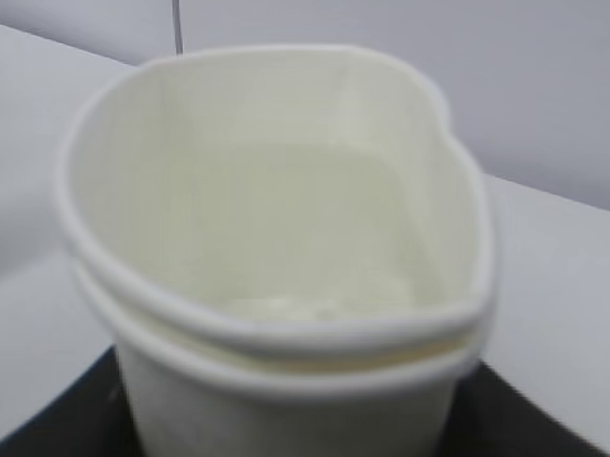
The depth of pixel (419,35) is 35 cm.
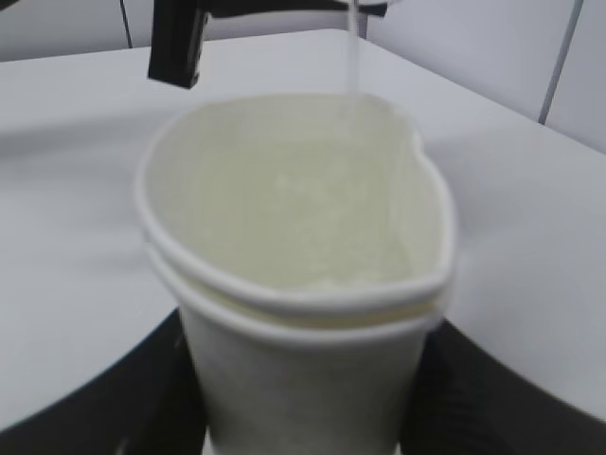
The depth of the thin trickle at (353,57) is 60 cm.
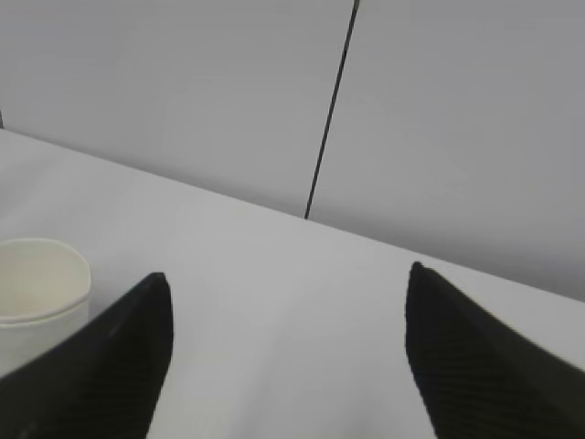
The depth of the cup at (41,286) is 31 cm.
